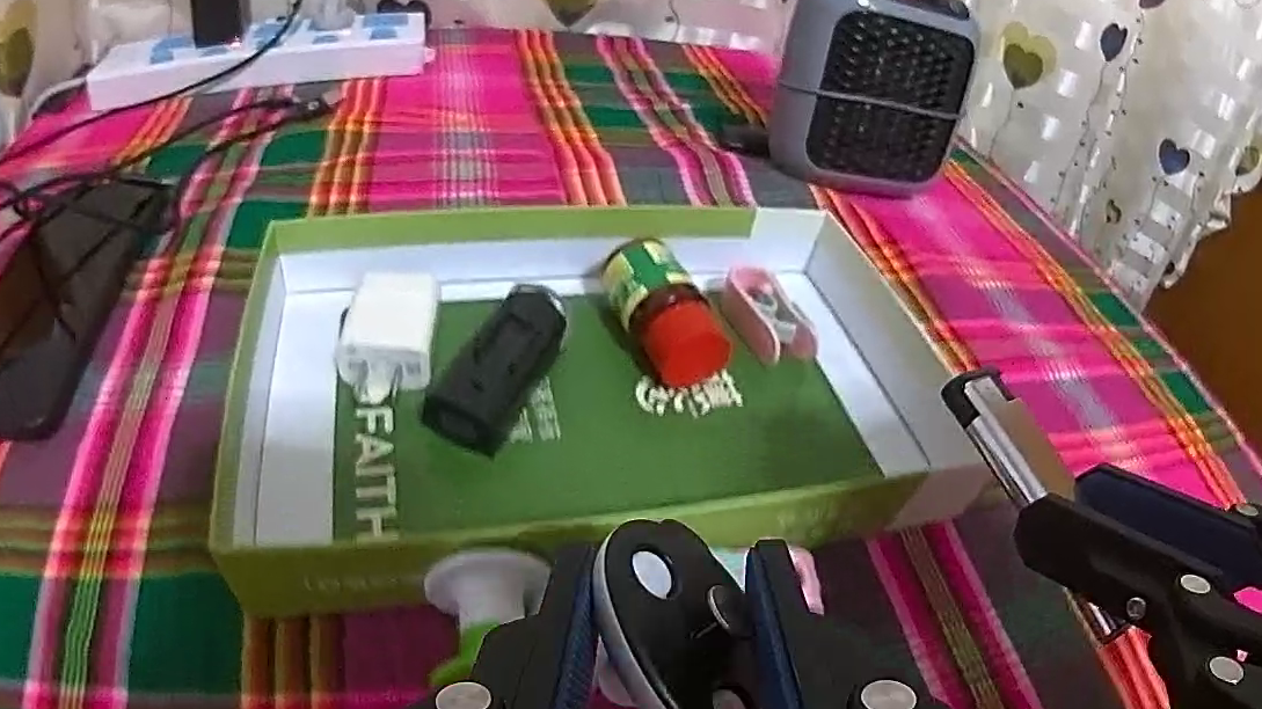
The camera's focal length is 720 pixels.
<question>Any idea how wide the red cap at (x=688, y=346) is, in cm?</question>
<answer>Approx. 2.8 cm.</answer>
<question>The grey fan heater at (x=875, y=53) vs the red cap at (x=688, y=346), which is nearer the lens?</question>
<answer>The red cap.</answer>
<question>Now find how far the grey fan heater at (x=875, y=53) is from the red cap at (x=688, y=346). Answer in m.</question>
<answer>Approx. 0.220 m.</answer>
